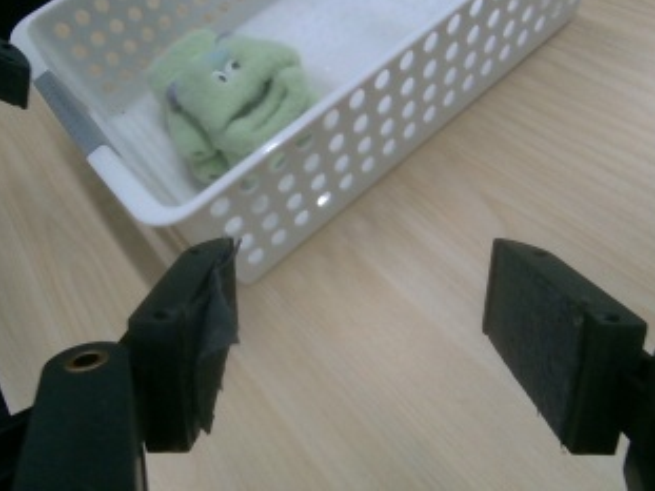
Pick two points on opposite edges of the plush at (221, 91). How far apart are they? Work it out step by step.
Actual span ~ 8.3 cm
Edge pixels: (169, 130), (283, 46)
Apparent span = sqrt((283 - 169)**2 + (130 - 46)**2) = 142 px
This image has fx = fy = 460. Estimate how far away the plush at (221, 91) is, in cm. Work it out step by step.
Depth = focal length * actual span / apparent span = 460 * 8.3 / 142 = 26.9 cm
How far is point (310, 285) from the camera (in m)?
0.236
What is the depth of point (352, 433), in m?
0.197
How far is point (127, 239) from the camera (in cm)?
28.1
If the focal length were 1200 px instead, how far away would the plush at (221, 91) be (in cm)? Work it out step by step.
Depth = focal length * actual span / apparent span = 1200 * 8.3 / 142 = 70.1 cm
